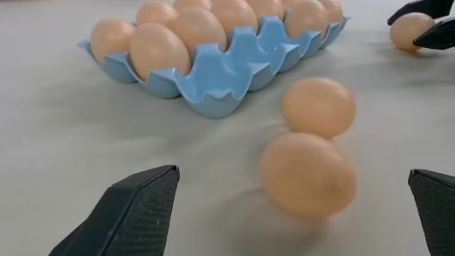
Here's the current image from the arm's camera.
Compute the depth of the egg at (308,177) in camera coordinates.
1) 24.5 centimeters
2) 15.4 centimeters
2

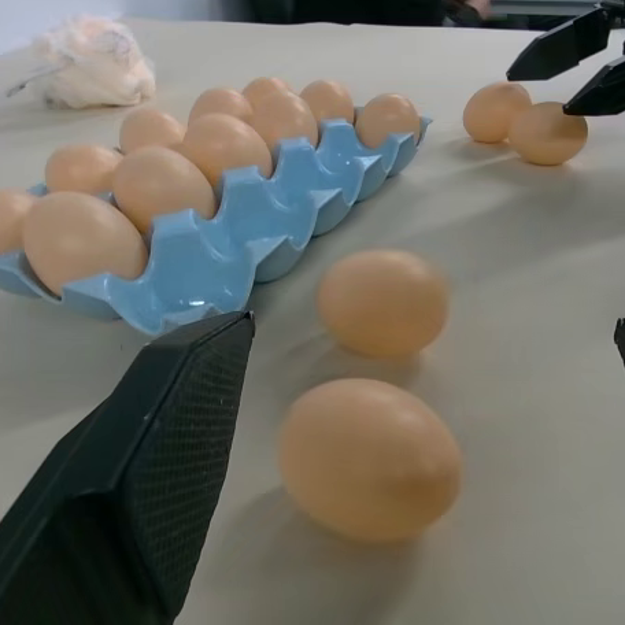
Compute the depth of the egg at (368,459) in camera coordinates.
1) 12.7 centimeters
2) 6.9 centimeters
1

